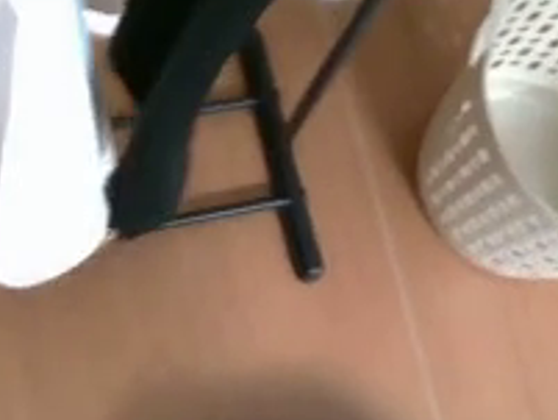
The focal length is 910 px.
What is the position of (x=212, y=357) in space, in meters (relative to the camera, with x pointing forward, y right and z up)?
(1.338, -0.104, -0.216)

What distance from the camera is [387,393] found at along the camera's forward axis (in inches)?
54.18

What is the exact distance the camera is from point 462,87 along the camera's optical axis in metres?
1.23

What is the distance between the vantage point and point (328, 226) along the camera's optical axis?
4.720ft

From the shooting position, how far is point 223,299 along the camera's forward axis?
1.37 metres

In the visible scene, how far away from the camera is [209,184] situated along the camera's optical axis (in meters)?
1.40

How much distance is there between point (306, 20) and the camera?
1.54 metres

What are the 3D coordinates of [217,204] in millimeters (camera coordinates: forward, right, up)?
(1390, -99, 11)

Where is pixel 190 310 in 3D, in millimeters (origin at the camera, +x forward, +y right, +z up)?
(1352, -138, -147)

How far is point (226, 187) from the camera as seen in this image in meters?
1.41

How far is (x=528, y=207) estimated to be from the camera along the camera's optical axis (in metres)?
1.15

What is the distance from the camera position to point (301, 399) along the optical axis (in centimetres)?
134.6
